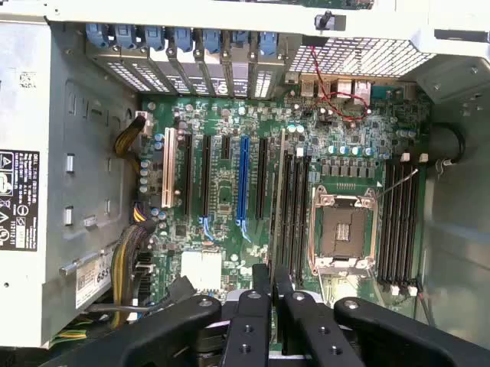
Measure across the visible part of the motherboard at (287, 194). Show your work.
True size ~ 27.2 cm
Edge pixels: (138, 186), (383, 200)
Size in the image = sqrt((383 - 138)**2 + (200 - 186)**2) = 245 px
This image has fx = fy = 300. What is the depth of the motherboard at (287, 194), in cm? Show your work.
Distance from the camera = focal length * true size / size in the image = 300 * 27.2 / 245 = 33.3 cm
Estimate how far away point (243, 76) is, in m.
0.263
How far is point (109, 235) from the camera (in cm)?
28.4
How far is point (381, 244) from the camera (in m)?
0.340
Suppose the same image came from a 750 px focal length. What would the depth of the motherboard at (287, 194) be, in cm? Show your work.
Distance from the camera = focal length * true size / size in the image = 750 * 27.2 / 245 = 83.3 cm
